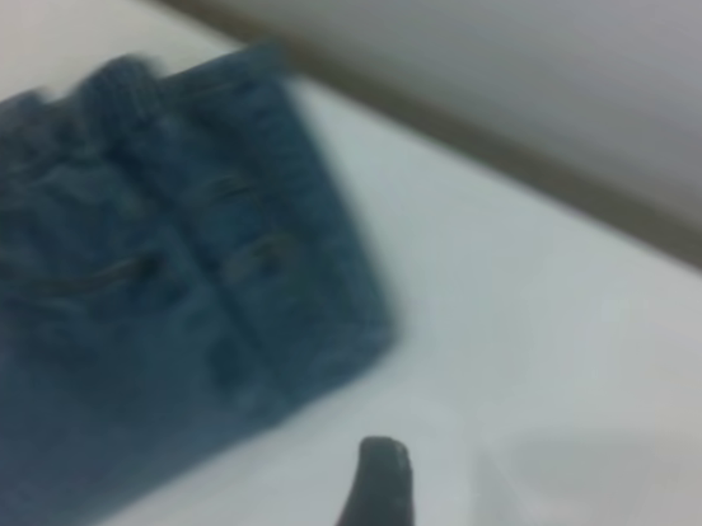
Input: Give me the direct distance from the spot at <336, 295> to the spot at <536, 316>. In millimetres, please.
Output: 121 millimetres.
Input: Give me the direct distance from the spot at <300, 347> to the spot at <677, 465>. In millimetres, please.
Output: 223 millimetres.
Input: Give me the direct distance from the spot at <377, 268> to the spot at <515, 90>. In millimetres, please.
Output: 153 millimetres.
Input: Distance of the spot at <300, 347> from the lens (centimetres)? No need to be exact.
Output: 47 centimetres.
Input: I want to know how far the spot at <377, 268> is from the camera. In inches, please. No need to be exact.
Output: 19 inches.
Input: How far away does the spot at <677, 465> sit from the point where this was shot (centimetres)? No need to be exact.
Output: 44 centimetres.
